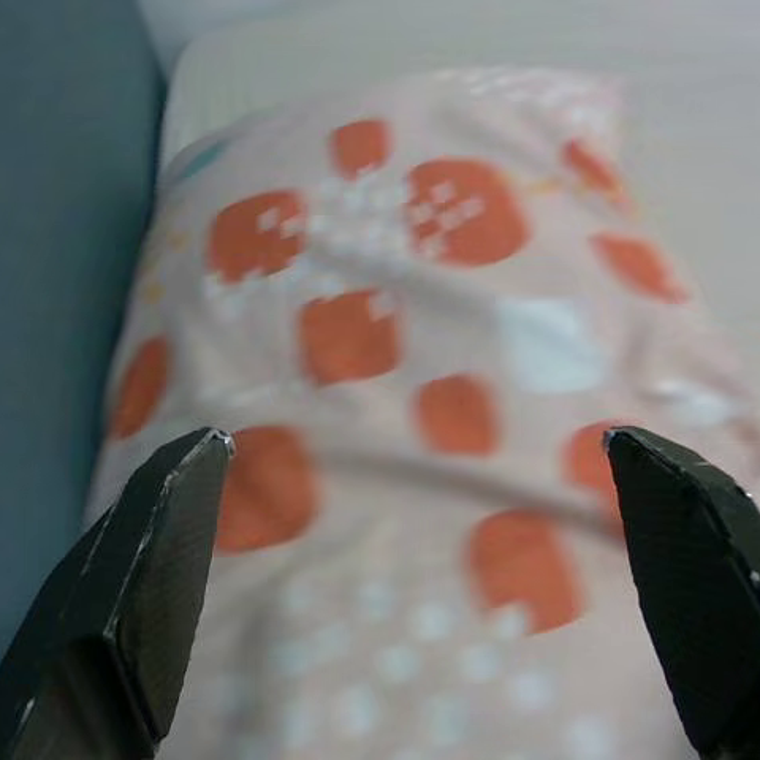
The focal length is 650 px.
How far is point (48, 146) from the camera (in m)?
0.398
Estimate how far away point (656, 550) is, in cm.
9.3
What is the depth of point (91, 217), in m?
0.449
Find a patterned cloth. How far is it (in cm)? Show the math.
Pixel: (406, 284)
Edge pixels: (110, 414), (751, 414)
Size in pixels = 751 − 110 = 641 px
Physical size ≈ 32.5 cm
Depth = focal length × physical size / size in pixels = 650 × 32.5 / 641 = 33.0 cm
